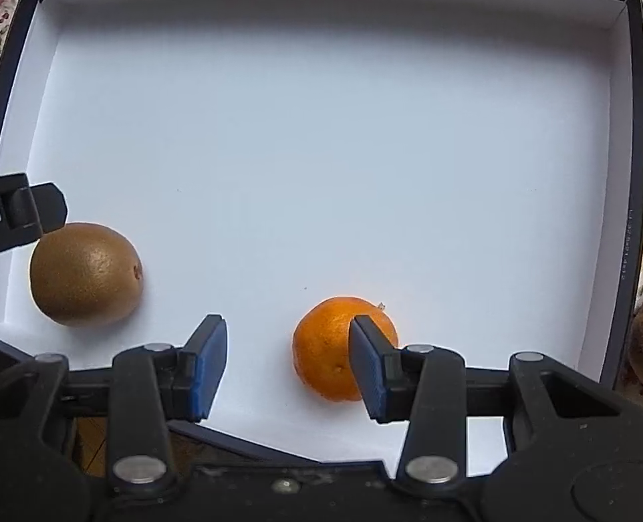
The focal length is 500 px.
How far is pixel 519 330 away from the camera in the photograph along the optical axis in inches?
7.81

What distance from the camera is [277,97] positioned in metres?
0.225

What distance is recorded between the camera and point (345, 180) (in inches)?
8.52

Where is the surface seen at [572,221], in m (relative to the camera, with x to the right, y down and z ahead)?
(0.107, -0.014, 0.194)

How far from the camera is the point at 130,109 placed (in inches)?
9.61

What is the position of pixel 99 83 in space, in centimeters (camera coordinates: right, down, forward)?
(-12.5, -9.9, 24.9)

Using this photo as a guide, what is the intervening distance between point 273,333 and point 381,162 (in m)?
0.090

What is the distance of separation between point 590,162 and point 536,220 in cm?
3.7

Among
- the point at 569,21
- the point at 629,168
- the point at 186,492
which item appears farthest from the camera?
the point at 569,21

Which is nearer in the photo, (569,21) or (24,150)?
(569,21)

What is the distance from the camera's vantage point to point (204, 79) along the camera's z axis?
234 millimetres

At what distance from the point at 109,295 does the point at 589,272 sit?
21.1 centimetres

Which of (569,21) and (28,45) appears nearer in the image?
(569,21)

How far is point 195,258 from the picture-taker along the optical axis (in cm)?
23.2

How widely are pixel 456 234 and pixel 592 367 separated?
0.266 feet

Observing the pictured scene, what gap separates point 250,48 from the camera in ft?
0.748

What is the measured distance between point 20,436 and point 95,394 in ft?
0.083

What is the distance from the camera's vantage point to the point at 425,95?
209 millimetres

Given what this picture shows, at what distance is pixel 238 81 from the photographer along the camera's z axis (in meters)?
0.229

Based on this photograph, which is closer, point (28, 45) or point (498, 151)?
point (498, 151)

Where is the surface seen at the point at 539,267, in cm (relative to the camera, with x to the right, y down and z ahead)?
(9.2, 0.5, 19.7)

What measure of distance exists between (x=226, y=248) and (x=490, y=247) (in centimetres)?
11.8

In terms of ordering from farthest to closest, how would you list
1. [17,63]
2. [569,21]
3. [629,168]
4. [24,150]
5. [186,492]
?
[24,150]
[17,63]
[569,21]
[629,168]
[186,492]
